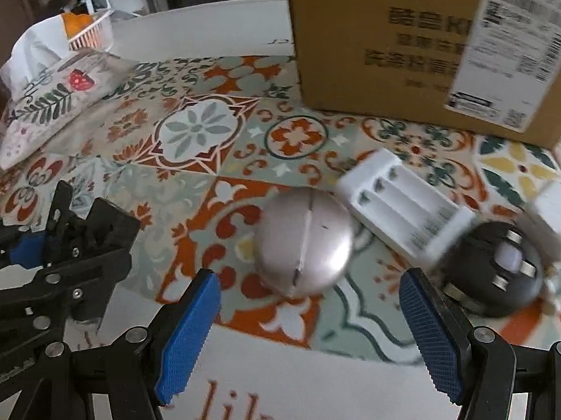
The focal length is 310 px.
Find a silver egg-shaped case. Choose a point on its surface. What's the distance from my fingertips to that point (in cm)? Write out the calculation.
Where the fingertips would meet: pixel (311, 277), depth ≈ 12.9 cm
Silver egg-shaped case: pixel (303, 241), depth ≈ 14.6 cm
Ahead = object depth - fingertip depth = 14.6 - 12.9 = 1.7 cm
Right of the fingertips ≈ -0.4 cm
Down from the fingertips ≈ -1.3 cm
Straight-line distance = sqrt(ahead^2 + right^2 + down^2) = sqrt(1.7^2 + (-0.4)^2 + (-1.3)^2) = 2.2 cm
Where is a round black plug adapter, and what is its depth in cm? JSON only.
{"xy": [499, 269], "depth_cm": 12.8}
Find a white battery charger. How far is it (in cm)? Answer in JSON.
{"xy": [404, 206], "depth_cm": 18.0}
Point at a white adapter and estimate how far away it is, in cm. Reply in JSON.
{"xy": [559, 221], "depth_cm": 13.6}
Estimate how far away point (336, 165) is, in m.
0.216
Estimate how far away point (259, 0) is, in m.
0.529
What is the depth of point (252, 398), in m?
0.124
